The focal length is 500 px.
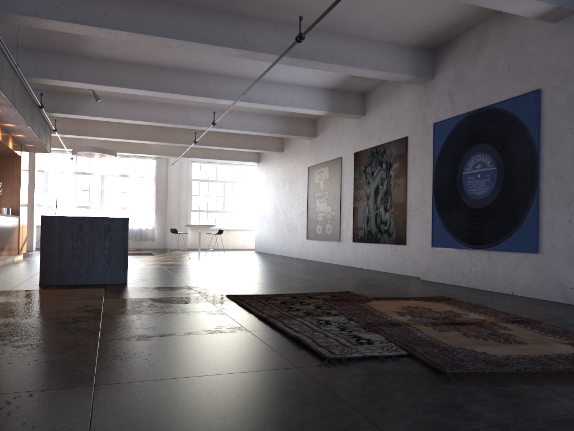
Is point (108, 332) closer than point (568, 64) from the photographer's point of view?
Yes

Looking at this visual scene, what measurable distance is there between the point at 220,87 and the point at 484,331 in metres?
7.83

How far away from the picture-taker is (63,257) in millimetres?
6945

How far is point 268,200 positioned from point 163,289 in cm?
1164

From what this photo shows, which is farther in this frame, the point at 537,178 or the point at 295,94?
the point at 295,94

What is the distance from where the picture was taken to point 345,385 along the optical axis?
8.55 ft

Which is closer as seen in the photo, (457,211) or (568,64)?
(568,64)

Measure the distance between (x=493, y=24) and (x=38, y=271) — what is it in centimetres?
862

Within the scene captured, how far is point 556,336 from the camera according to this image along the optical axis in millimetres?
3816

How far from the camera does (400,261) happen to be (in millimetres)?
9799

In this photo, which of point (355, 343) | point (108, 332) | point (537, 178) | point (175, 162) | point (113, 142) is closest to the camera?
point (355, 343)

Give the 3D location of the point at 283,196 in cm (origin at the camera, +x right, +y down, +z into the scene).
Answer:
(-81, -99, 1653)

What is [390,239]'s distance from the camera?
10.2m

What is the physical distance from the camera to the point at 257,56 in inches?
299

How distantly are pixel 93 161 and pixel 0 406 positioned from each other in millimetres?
19317

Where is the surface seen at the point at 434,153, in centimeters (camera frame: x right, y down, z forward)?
(215, -124, 845)

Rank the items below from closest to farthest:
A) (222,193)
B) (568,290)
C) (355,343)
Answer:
(355,343)
(568,290)
(222,193)

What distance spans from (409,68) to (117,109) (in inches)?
290

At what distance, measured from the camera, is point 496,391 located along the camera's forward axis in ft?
8.36

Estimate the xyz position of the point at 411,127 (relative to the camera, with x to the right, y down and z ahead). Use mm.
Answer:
(1988, -1894, 9535)

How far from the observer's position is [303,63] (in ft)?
25.8

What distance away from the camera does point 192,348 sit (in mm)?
3358

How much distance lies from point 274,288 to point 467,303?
268 cm
